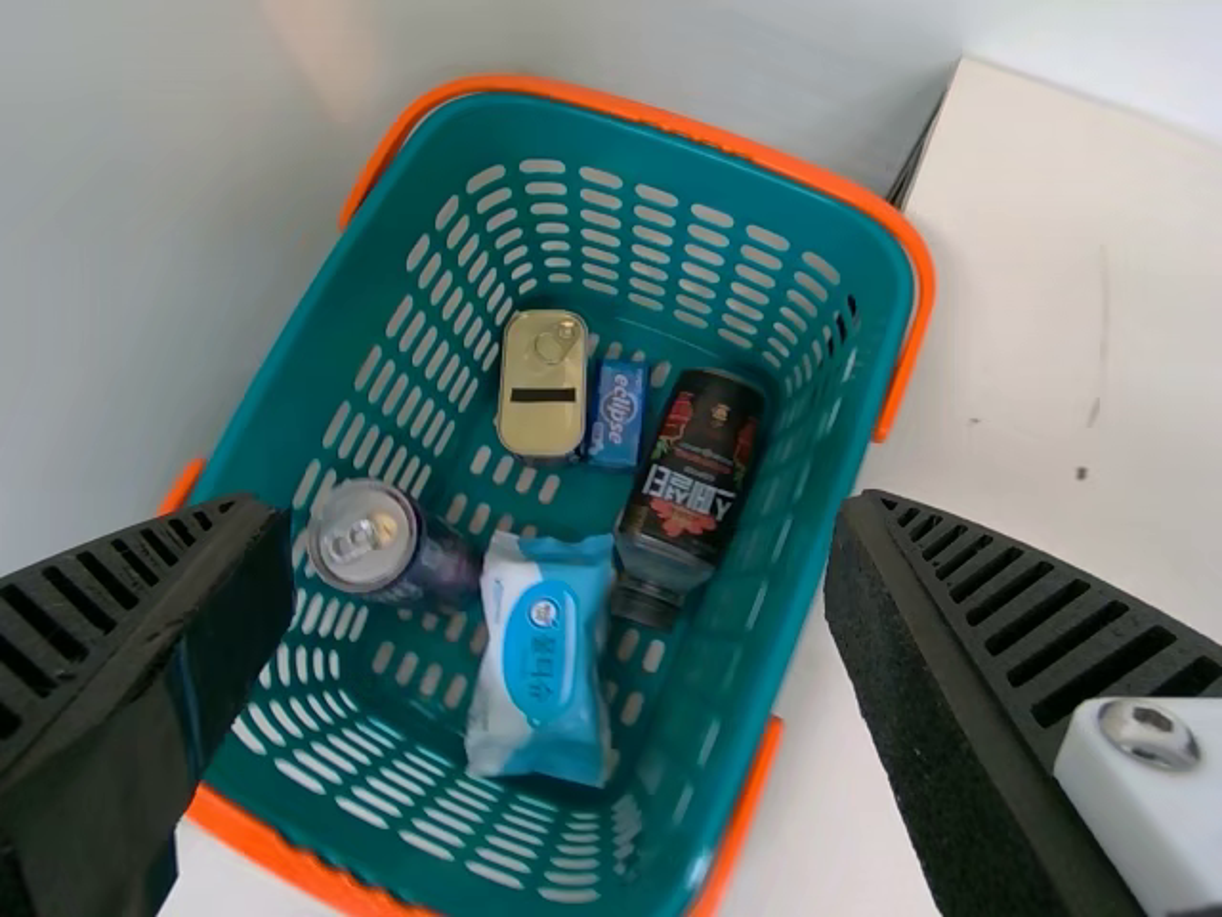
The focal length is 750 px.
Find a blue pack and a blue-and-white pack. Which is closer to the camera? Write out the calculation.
Blue pack: at (617, 405), depth ≈ 50.5 cm
Blue-and-white pack: at (537, 721), depth ≈ 42.2 cm
Depths: 42.2 < 50.5
Closer: blue-and-white pack
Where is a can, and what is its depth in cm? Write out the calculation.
Location: (375, 549)
Endpoints: (370, 600), (420, 510)
Span in pixels = √((420 − 370)² + (600 − 510)²) = 103 px
True span ≈ 4.8 cm
Depth = focal length × true span / span in pixels = 750 × 4.8 / 103 = 35.0 cm
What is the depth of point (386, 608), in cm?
48.8
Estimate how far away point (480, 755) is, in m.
0.433
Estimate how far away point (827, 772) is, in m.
0.341
